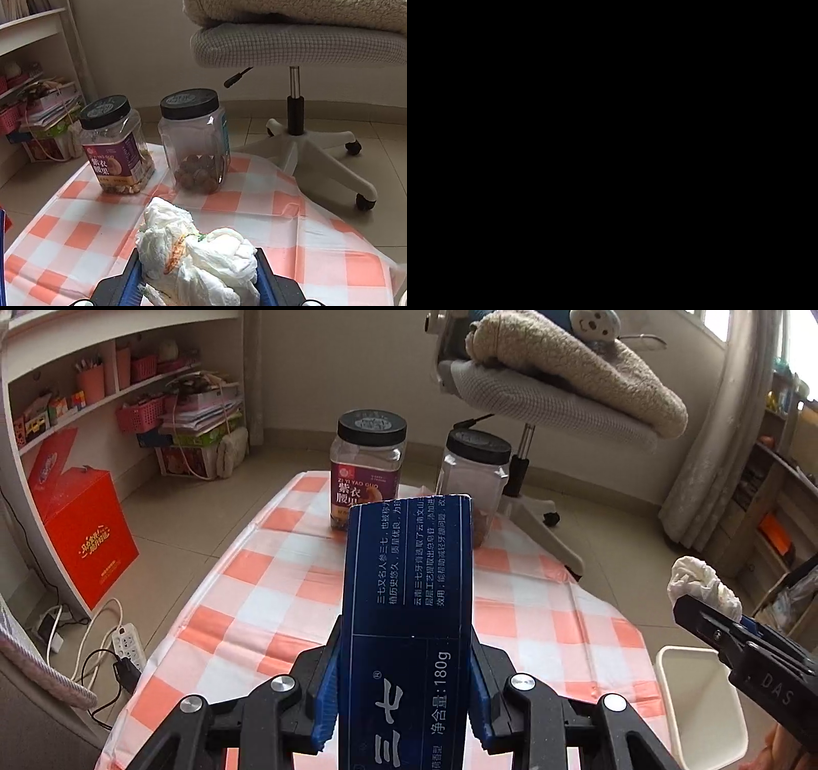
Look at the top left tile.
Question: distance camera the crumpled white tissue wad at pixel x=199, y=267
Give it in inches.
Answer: 3.7 in.

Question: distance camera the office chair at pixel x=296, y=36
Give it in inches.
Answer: 15.2 in.

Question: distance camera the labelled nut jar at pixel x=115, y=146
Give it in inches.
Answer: 17.2 in.

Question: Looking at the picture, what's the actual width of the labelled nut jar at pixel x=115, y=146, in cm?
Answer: 11.1 cm.

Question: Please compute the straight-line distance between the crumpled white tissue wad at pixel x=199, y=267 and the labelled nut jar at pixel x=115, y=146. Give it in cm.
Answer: 38.4 cm.

